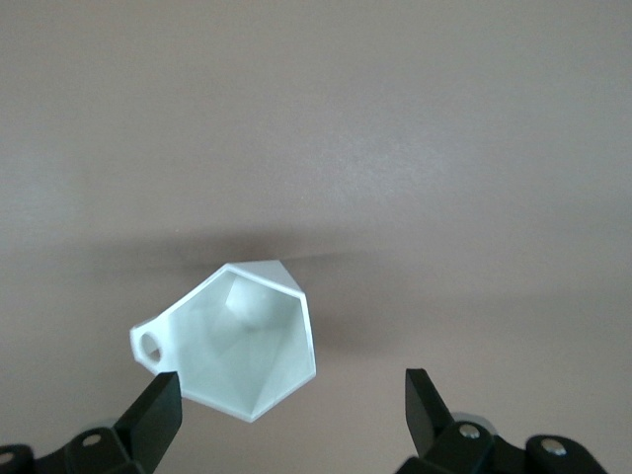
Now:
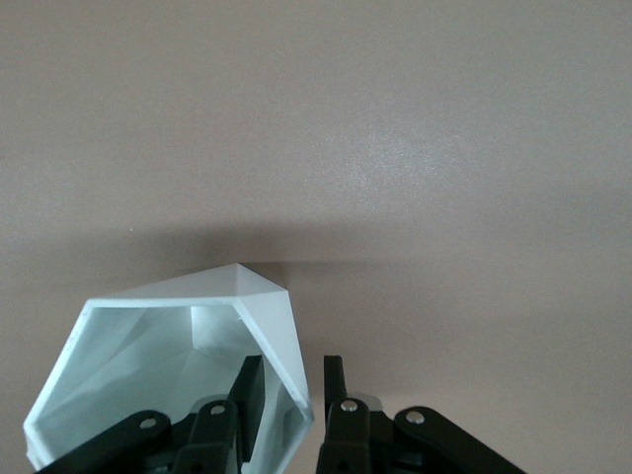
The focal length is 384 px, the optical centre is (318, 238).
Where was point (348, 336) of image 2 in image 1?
[330, 307]
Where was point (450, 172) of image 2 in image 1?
[402, 193]
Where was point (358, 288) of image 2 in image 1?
[337, 273]
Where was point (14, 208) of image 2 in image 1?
[93, 215]
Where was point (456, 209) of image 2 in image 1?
[406, 219]
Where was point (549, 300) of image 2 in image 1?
[471, 283]
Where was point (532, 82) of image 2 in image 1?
[458, 132]
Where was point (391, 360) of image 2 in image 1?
[360, 325]
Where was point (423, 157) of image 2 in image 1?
[382, 182]
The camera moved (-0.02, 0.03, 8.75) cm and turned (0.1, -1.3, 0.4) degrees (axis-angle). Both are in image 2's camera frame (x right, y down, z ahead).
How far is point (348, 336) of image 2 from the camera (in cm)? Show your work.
Match in image 1: (330, 307)
Lens distortion: small
With the camera's turn undone = (330, 307) rotated by (-0.1, 1.3, -0.4) degrees = (339, 308)
Shift in y = 308 − 336 = -28 px
Pixels from centre = 308 − 238 = 70 px
Depth = (focal length × move down − pixels from centre × move ahead) / shift = (384 × 0.03 − 70 × 8.75) / (-28) = (11.52 − 612.5) / (-28) = -600.98 / (-28) = 21.5 cm
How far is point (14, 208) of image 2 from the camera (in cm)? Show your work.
Match in image 1: (93, 215)
Lens distortion: small
With the camera's turn undone = (93, 215) rotated by (-0.1, 1.3, -0.4) degrees = (104, 217)
Shift in x = 104 − 14 = 90 px
Pixels from centre = 104 − 318 = -214 px
Depth = (focal length × move right − pixels from centre × move ahead) / shift = (384 × (-0.02) − (-214) × 8.75) / 90 = (-7.68 − (-1872.5)) / 90 = 1864.82 / 90 = 20.7 cm
